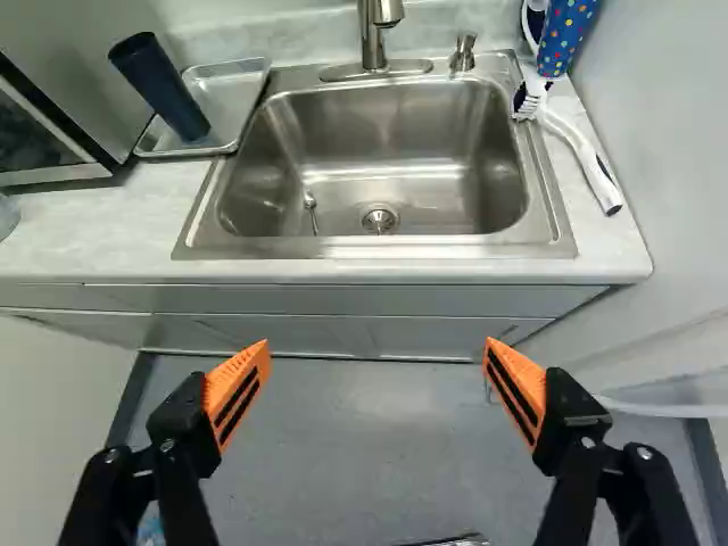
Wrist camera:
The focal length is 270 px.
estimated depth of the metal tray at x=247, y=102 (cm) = 62.2
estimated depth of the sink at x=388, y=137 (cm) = 70.6
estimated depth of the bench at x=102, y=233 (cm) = 50.0
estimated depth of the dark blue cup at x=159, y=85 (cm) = 47.9
